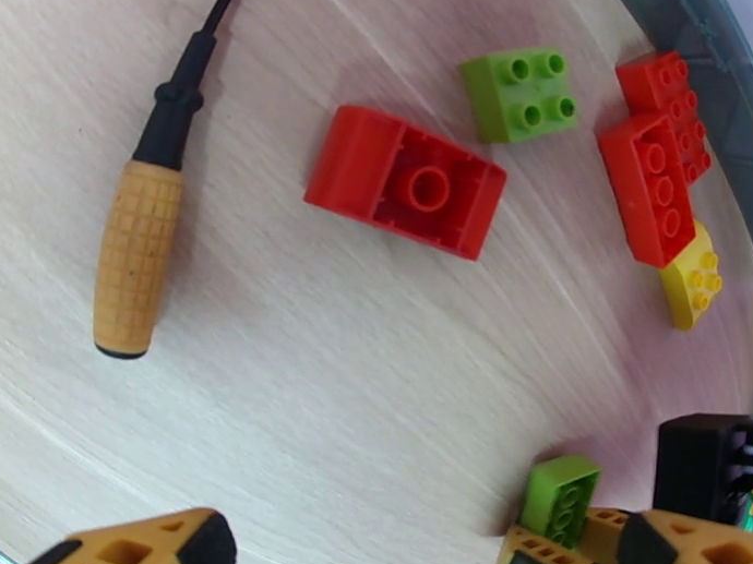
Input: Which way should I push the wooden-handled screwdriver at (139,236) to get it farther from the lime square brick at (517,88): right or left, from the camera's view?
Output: Left.
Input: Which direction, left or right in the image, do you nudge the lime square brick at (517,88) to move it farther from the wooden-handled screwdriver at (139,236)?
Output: Right.
